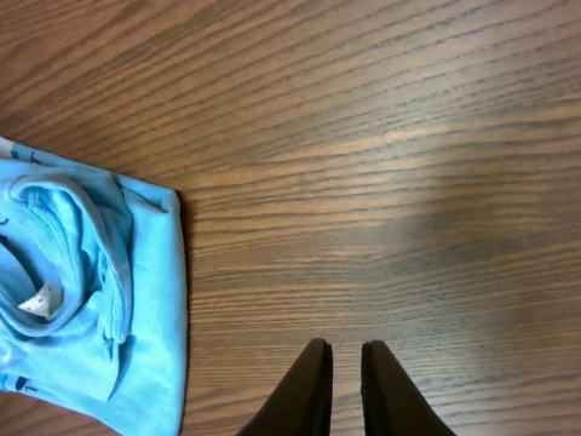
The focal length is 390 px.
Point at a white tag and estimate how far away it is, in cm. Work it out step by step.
Pixel: (40, 304)
Edges: (31, 312), (60, 288)
Size in pixels = sqrt((60 - 31)**2 + (312 - 288)**2) = 38 px
Real size ~ 2.7 cm
Distance = focal length * real size / size in pixels = 390 * 2.7 / 38 = 27.7 cm
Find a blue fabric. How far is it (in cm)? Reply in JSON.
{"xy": [70, 225], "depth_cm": 26.5}
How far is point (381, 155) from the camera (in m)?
0.240
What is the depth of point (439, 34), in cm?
22.0
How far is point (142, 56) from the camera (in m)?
0.265
